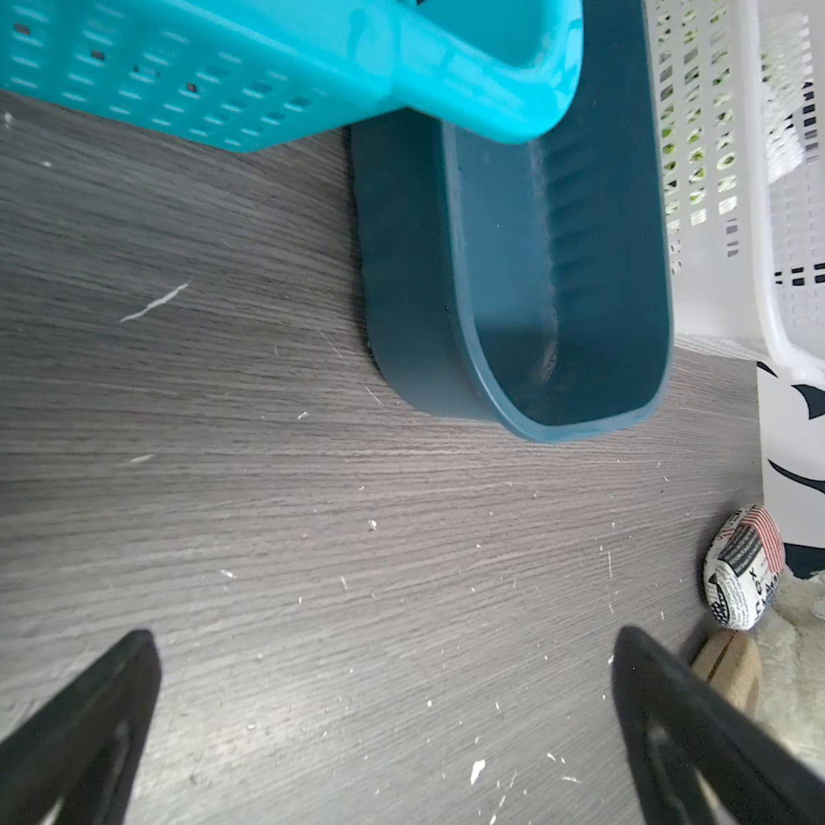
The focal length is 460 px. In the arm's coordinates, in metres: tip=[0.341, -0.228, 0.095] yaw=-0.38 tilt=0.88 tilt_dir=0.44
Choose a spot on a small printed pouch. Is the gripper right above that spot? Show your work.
Small printed pouch: at (742, 569)
Going straight down, the gripper lands at: (227, 581)
Error right in the image ≈ 0.437 m
Error up in the image ≈ -0.050 m (measured parallel to the ground, though from here the point appears above the landing spot)
Image right, in the arm's axes = (cos(yaw), sin(yaw)) = (cos(-0.38), sin(-0.38)) = (0.929, -0.371)
Image up, in the arm's axes = (-sin(yaw), cos(yaw)) = (0.371, 0.929)
Move = error right × image right + error up × image up = 0.437 × (0.929, -0.371) + (-0.050) × (0.371, 0.929) = (0.387, -0.209) m
Goal = tip + move = (0.341, -0.228) + (0.387, -0.209) = (0.728, -0.437) m
Length of the move = √(0.387² + (-0.209)²) = 0.440 m
Lined up (within 0.02 m)? 0.440 ≥ 0.02, so no
